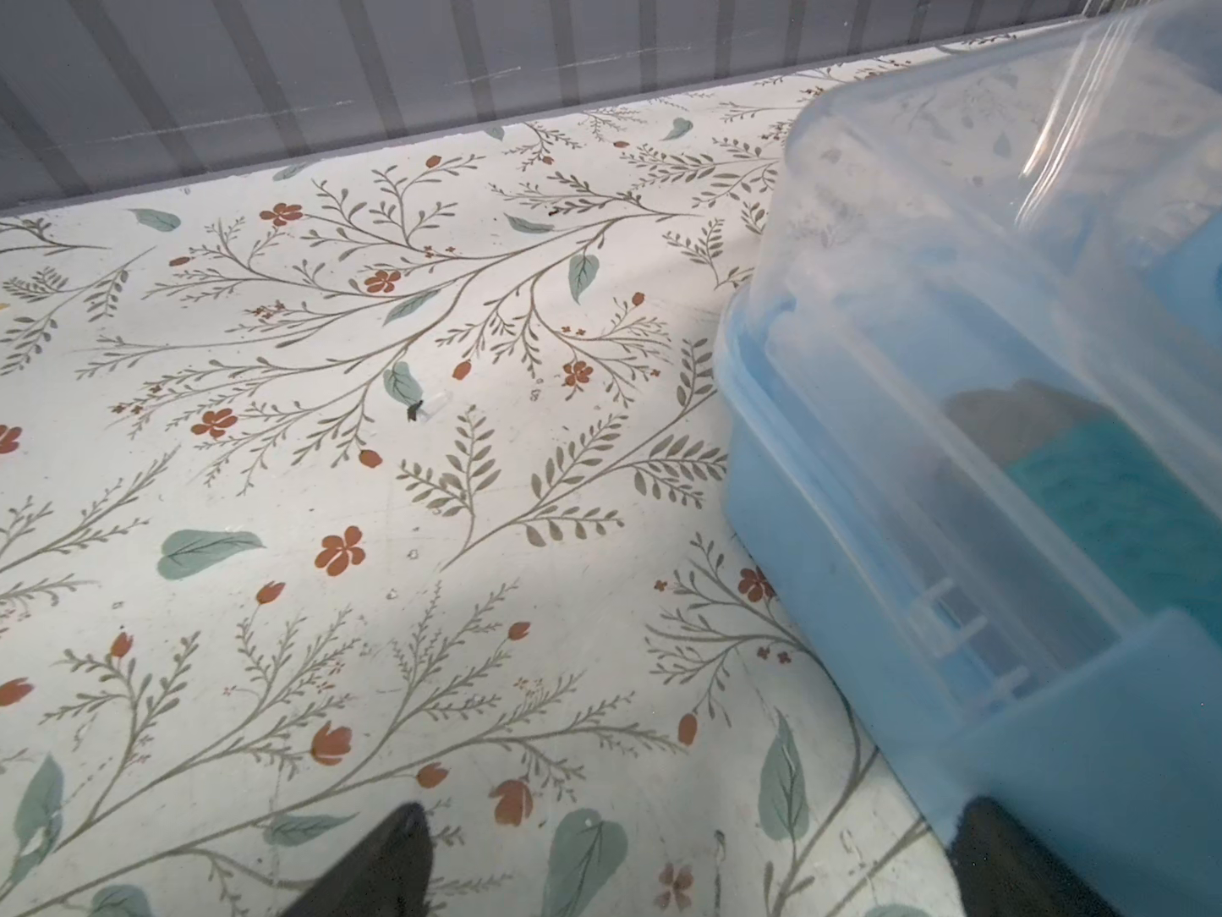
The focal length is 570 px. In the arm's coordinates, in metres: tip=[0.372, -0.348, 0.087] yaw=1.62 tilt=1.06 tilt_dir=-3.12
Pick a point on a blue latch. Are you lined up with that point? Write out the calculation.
Blue latch: pixel (1156, 755)
Going straight down, the gripper lands at: (678, 870)
Error right in the image ≈ 0.057 m
Error up in the image ≈ 0.005 m
Image right, in the arm's axes = (cos(yaw), sin(yaw)) = (cos(1.62), sin(1.62)) = (-0.049, 0.999)
Image up, in the arm's axes = (-sin(yaw), cos(yaw)) = (-0.999, -0.049)
Move = error right · image right + error up · image up = 0.057 · (-0.049, 0.999) + 0.005 · (-0.999, -0.049) = (-0.008, 0.057) m
Target = tip + move = (0.372, -0.348) + (-0.008, 0.057) = (0.364, -0.291) m
Length of the move = √((-0.008)² + 0.057²) = 0.058 m
Lined up (within 0.02 m)? 0.058 ≥ 0.02, so no
